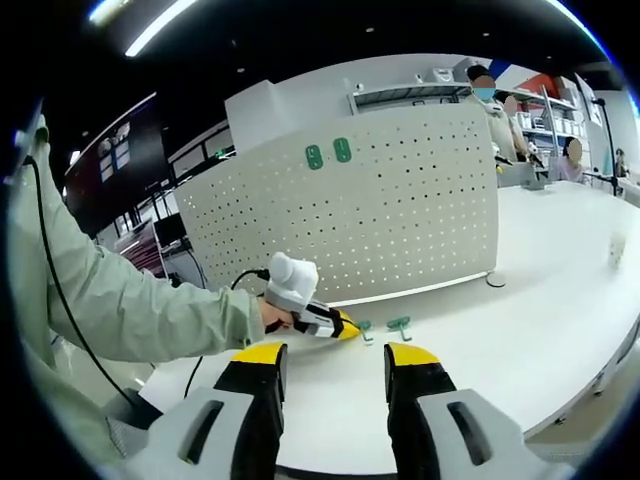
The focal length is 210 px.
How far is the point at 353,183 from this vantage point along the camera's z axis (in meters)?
0.359

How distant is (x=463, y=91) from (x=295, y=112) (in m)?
2.350

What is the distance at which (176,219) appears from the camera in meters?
2.310

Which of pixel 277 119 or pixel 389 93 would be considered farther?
pixel 277 119

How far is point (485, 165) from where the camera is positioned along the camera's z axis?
1.010 ft

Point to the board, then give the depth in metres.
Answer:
[440, 190], 0.343 metres

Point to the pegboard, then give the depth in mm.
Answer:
[400,220], 375 mm

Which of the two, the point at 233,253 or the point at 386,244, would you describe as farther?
the point at 233,253

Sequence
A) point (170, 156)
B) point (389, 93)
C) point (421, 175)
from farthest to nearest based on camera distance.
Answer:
point (170, 156) > point (389, 93) > point (421, 175)

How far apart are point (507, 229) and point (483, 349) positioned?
0.521 meters

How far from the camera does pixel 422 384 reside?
0.062 meters

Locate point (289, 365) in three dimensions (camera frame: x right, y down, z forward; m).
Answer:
(-0.075, 0.213, 0.327)

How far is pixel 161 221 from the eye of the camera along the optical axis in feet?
6.899

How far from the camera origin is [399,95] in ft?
6.686

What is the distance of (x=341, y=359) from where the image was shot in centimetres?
31.8

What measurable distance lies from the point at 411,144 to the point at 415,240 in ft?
0.590

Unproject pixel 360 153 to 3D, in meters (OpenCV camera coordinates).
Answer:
(0.049, -0.158, 0.338)

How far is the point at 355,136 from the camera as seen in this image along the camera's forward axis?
12.87 inches

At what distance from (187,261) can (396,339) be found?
2.402 m
